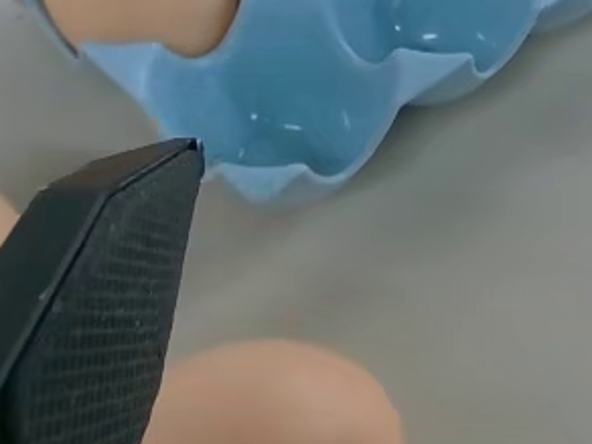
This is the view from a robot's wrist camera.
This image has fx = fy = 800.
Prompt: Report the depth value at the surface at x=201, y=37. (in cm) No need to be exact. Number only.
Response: 18

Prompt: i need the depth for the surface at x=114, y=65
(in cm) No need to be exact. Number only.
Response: 17

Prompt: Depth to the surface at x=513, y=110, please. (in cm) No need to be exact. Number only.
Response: 19

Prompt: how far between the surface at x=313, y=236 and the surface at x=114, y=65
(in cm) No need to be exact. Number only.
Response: 5

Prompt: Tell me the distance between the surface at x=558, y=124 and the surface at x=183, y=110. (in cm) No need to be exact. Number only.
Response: 9

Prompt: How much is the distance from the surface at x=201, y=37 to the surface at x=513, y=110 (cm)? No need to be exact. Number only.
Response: 8

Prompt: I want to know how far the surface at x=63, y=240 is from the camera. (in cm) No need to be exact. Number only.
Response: 7

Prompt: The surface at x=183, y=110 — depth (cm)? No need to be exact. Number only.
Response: 17

